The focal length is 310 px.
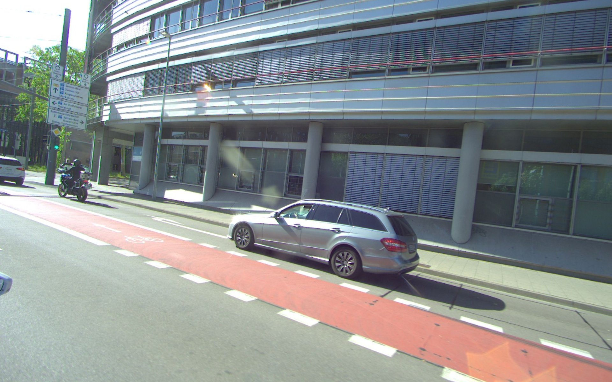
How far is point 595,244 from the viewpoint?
9338 millimetres

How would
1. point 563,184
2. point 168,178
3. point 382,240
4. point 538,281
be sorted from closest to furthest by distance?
1. point 382,240
2. point 538,281
3. point 563,184
4. point 168,178

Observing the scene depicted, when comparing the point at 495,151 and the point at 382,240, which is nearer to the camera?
the point at 382,240

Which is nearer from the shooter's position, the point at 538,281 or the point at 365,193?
the point at 538,281

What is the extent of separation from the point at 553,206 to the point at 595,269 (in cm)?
209

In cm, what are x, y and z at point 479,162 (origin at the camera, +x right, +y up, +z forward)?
(563, 116, 1032)

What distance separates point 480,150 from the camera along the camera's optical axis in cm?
1031

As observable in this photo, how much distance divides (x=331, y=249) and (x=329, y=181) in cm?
732

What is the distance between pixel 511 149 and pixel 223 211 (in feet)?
39.7

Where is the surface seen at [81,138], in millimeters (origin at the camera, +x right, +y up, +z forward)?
(-49498, 12812, 68771)

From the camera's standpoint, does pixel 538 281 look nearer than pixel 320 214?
No

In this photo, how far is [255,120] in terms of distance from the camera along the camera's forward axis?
561 inches

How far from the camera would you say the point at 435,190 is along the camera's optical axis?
11.5 metres

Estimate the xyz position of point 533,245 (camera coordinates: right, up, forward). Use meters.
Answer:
(7.04, -1.38, 9.80)

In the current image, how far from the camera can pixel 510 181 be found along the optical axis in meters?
10.8

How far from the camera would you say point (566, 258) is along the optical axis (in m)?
9.27

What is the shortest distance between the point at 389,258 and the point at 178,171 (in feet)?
52.5

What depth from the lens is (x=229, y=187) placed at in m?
16.5

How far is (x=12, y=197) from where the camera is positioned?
12.5 m

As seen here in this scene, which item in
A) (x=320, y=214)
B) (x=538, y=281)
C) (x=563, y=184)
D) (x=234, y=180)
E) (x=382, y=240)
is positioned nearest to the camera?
(x=382, y=240)

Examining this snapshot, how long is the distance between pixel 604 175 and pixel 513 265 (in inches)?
153

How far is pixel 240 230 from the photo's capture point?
26.3 feet

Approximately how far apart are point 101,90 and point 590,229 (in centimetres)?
3481
